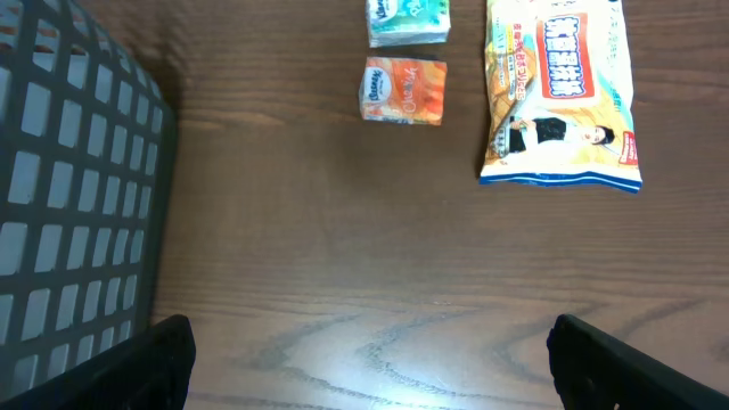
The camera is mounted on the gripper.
depth from camera for the point at [301, 390]
It's roughly 32.6 cm from the lens.

What is the depth value of the point at [309, 134]?
The point at [309, 134] sits about 35.2 cm away.

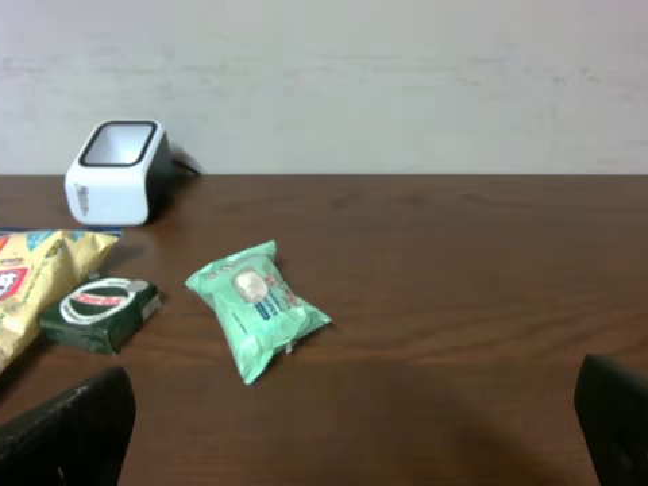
depth from camera for the point at [465, 435]
It's roughly 26.7 cm from the lens.

What is the depth value of the point at [23, 204]?
The point at [23, 204] sits about 56.0 cm away.

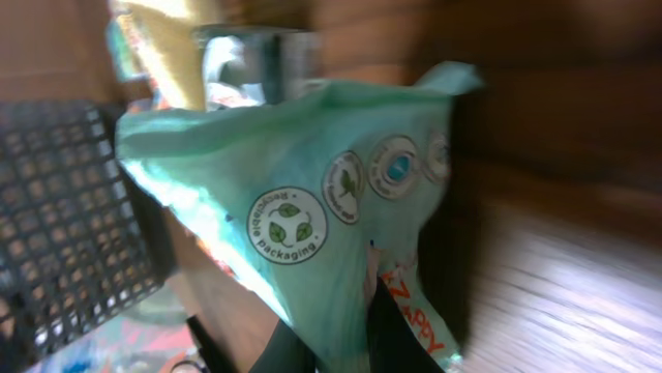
depth from camera for the point at [63, 240]
It's roughly 48.2 cm from the lens.

What is the depth value of the point at [222, 298]?
The point at [222, 298] sits about 41.5 cm away.

